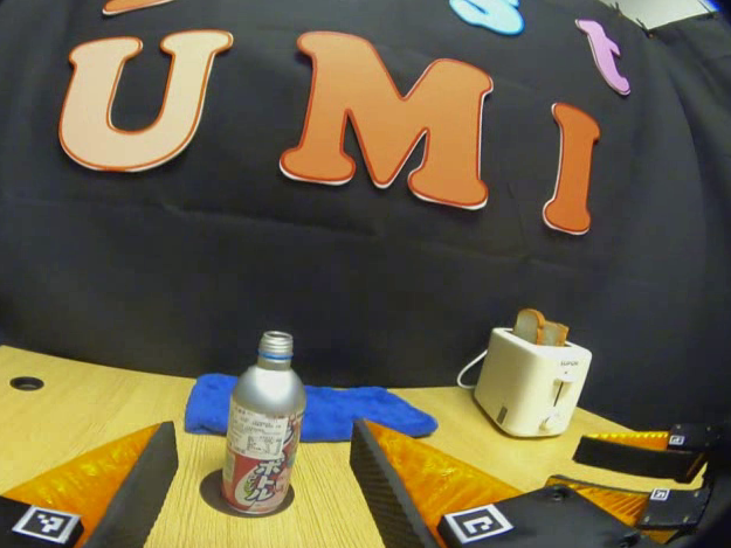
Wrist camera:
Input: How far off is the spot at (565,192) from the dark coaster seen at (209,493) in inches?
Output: 31.1
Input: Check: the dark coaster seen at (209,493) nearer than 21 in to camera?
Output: yes
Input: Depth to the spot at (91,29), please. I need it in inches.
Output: 16.5
